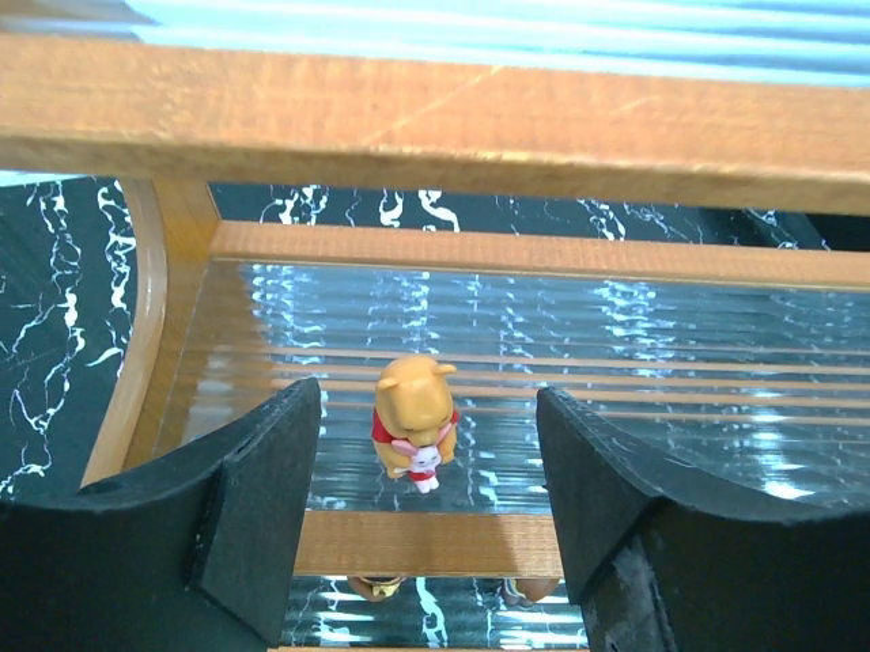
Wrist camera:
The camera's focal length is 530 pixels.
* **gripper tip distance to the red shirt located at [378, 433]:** 1 in
